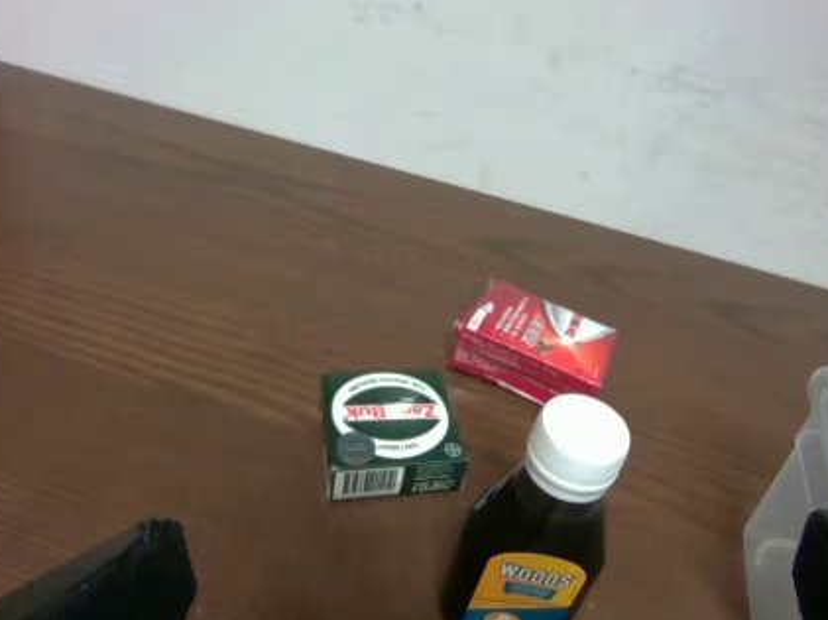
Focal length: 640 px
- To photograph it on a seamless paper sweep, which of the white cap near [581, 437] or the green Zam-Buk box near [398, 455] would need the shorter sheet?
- The white cap.
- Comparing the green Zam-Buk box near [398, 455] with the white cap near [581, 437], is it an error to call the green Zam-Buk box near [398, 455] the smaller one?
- Yes.
